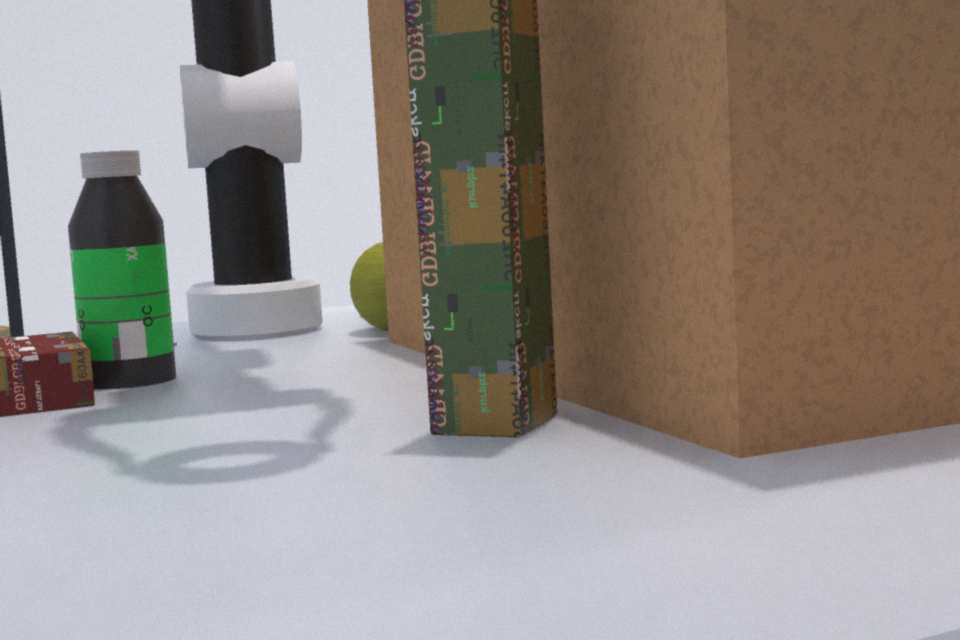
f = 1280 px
check: width of the bottle @ 121,275 < 0.9in? Reply YES or NO.
NO
How far does the bottle @ 121,275 extend at its longest?
approx. 4.8in
